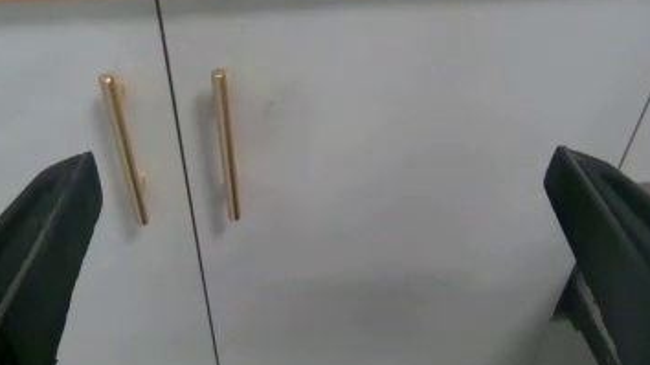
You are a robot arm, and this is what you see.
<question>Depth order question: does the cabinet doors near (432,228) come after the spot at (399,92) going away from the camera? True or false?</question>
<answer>true</answer>
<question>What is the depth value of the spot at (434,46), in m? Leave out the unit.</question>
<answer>0.406</answer>
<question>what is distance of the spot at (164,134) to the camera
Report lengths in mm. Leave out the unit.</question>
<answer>413</answer>
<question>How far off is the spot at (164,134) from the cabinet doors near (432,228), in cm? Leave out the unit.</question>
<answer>24.2</answer>
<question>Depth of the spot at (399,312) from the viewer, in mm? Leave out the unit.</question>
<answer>593</answer>
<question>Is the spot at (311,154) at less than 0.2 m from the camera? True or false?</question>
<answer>false</answer>
